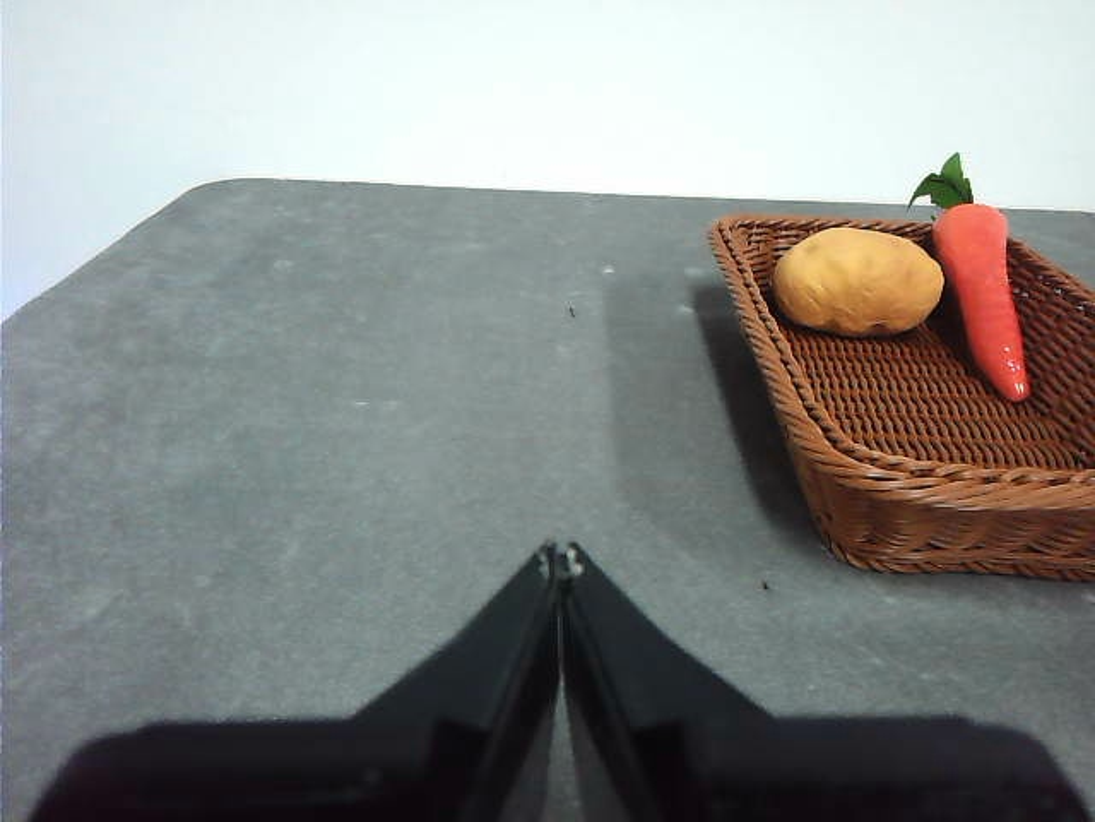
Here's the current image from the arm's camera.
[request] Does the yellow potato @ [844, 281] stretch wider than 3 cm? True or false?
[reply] true
